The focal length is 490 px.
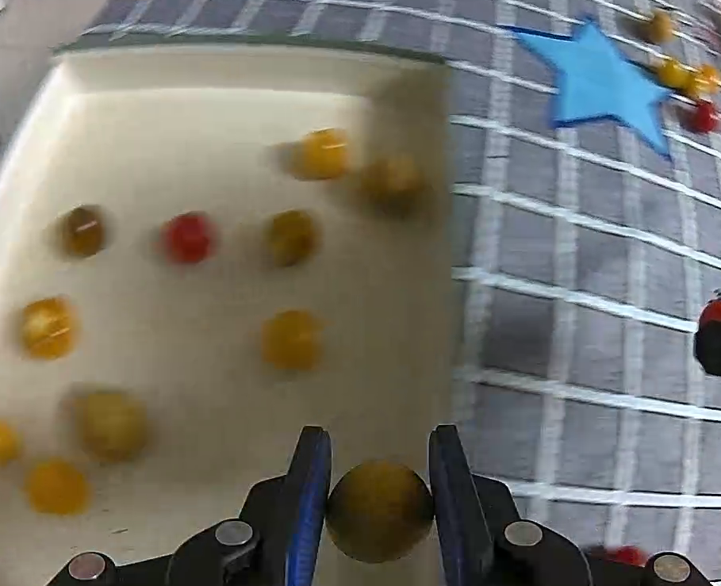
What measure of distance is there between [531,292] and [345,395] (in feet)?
0.304

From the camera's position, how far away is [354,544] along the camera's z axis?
0.339 feet

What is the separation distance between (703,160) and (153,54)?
325mm

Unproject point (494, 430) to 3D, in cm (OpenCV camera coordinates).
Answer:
(5.3, 5.4, 18.4)

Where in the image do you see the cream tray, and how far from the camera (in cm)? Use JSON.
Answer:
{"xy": [186, 106], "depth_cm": 23.1}

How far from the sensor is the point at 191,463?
16.8 centimetres

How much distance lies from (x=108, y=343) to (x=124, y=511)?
68mm

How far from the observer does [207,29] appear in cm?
25.8

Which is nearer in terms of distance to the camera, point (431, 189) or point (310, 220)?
point (310, 220)

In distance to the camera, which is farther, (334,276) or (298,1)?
(298,1)

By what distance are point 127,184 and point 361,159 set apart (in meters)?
0.112

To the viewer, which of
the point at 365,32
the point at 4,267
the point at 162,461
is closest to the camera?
the point at 162,461

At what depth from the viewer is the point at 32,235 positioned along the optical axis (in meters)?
0.199

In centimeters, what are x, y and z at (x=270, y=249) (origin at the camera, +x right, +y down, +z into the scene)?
(-3.5, -1.7, 19.1)

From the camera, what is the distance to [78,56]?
208 millimetres

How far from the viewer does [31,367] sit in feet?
0.576

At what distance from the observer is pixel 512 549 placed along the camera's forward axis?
0.069 meters

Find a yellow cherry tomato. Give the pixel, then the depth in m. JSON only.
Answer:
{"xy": [380, 522], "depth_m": 0.101}

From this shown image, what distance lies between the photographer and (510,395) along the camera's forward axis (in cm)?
18.9
